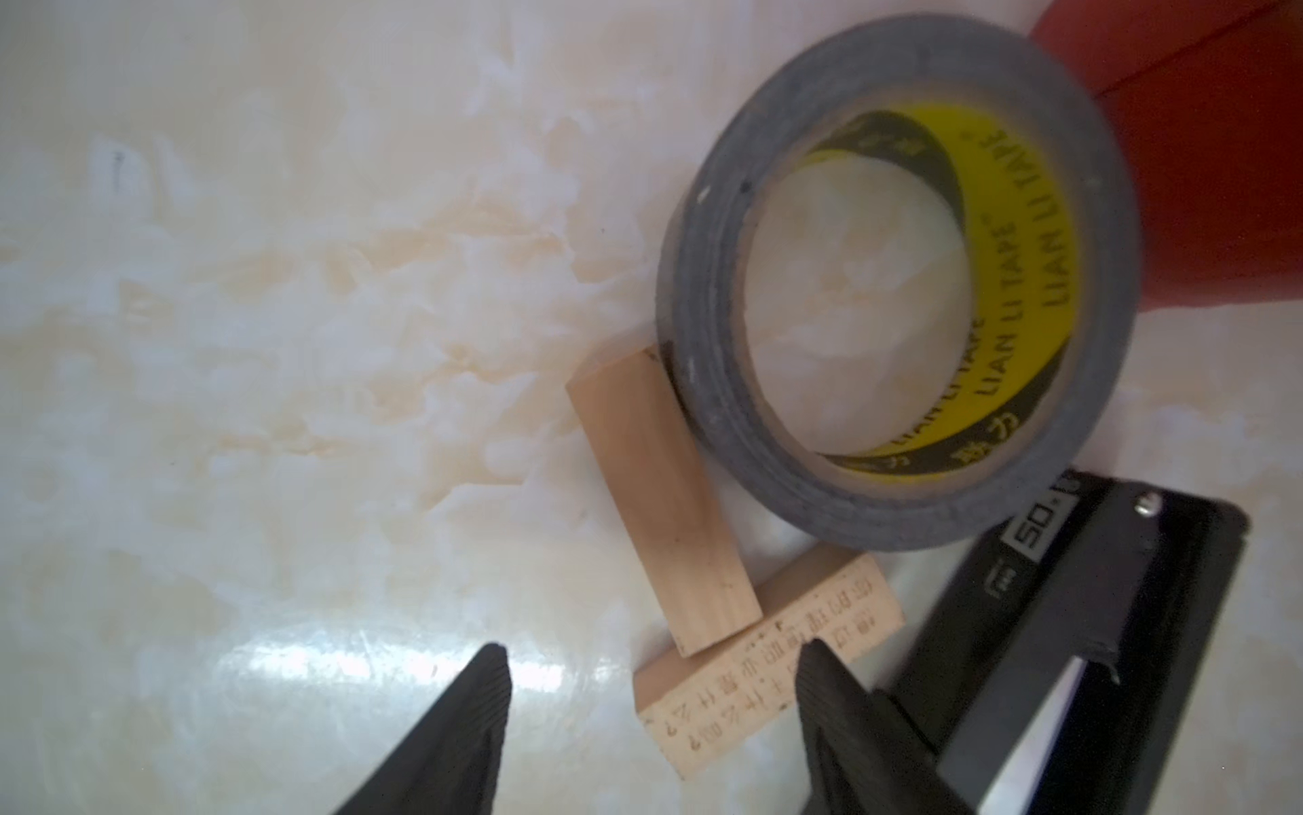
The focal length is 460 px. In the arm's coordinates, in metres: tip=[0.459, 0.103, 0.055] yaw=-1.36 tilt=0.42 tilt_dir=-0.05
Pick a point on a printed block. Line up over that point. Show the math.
Printed block: at (767, 655)
Going straight down, the gripper lands at: (634, 587)
Error right in the picture ≈ 0.035 m
Error up in the picture ≈ -0.014 m
Picture right, in the arm's axes = (cos(yaw), sin(yaw)) = (cos(-1.36), sin(-1.36)) = (0.209, -0.978)
Picture up, in the arm's axes = (-sin(yaw), cos(yaw)) = (0.978, 0.209)
Move = error right · picture right + error up · picture up = 0.035 · (0.209, -0.978) + (-0.014) · (0.978, 0.209) = (-0.006, -0.037) m
Goal = tip + move = (0.459, 0.103) + (-0.006, -0.037) = (0.453, 0.066) m
Length of the move = √((-0.006)² + (-0.037)²) = 0.037 m
Already lined up (within 0.02 m)? 0.037 ≥ 0.02, so no
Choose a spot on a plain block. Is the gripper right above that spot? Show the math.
Plain block: at (664, 500)
Going straight down, the gripper lands at: (634, 587)
Error right in the picture ≈ 0.006 m
Error up in the picture ≈ 0.027 m
Picture right, in the arm's axes = (cos(yaw), sin(yaw)) = (cos(-1.36), sin(-1.36)) = (0.209, -0.978)
Picture up, in the arm's axes = (-sin(yaw), cos(yaw)) = (0.978, 0.209)
Move = error right · picture right + error up · picture up = 0.006 · (0.209, -0.978) + 0.027 · (0.978, 0.209) = (0.028, 0.000) m
Goal = tip + move = (0.459, 0.103) + (0.028, 0.000) = (0.487, 0.103) m
Length of the move = √(0.028² + 0.000²) = 0.028 m
Lined up (within 0.02 m)? 0.028 ≥ 0.02, so no
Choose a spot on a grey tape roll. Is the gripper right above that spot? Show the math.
Grey tape roll: at (883, 507)
Going straight down, the gripper lands at: (634, 587)
Error right in the picture ≈ 0.053 m
Error up in the picture ≈ 0.029 m
Picture right, in the arm's axes = (cos(yaw), sin(yaw)) = (cos(-1.36), sin(-1.36)) = (0.209, -0.978)
Picture up, in the arm's axes = (-sin(yaw), cos(yaw)) = (0.978, 0.209)
Move = error right · picture right + error up · picture up = 0.053 · (0.209, -0.978) + 0.029 · (0.978, 0.209) = (0.039, -0.046) m
Goal = tip + move = (0.459, 0.103) + (0.039, -0.046) = (0.498, 0.057) m
Length of the move = √(0.039² + (-0.046)²) = 0.060 m
Lined up (within 0.02 m)? 0.060 ≥ 0.02, so no
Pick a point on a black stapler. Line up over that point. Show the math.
Black stapler: at (1092, 636)
Going straight down, the gripper lands at: (634, 587)
Error right in the picture ≈ 0.120 m
Error up in the picture ≈ -0.006 m
Picture right, in the arm's axes = (cos(yaw), sin(yaw)) = (cos(-1.36), sin(-1.36)) = (0.209, -0.978)
Picture up, in the arm's axes = (-sin(yaw), cos(yaw)) = (0.978, 0.209)
Move = error right · picture right + error up · picture up = 0.120 · (0.209, -0.978) + (-0.006) · (0.978, 0.209) = (0.019, -0.119) m
Goal = tip + move = (0.459, 0.103) + (0.019, -0.119) = (0.478, -0.016) m
Length of the move = √(0.019² + (-0.119)²) = 0.121 m
Already lined up (within 0.02 m)? 0.121 ≥ 0.02, so no
